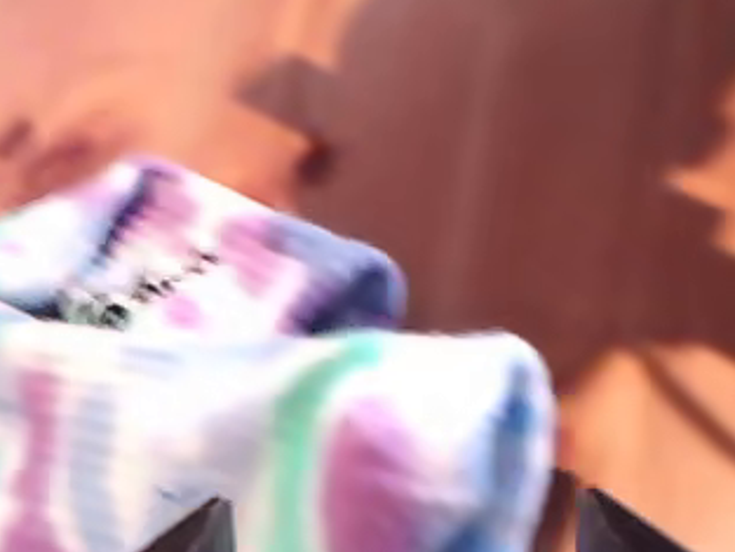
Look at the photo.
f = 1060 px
Input: What's the range from the camera to the surface at <395, 287>?
A: 83 cm B: 12 cm C: 22 cm D: 43 cm
Output: C
Input: How far are the surface at <355, 445> and the surface at <235, 449> from each other? Roughly is fine.
Output: 3 cm
Input: dist the surface at <252, 546> to the surface at <301, 125>?
A: 19 cm B: 13 cm
Output: B
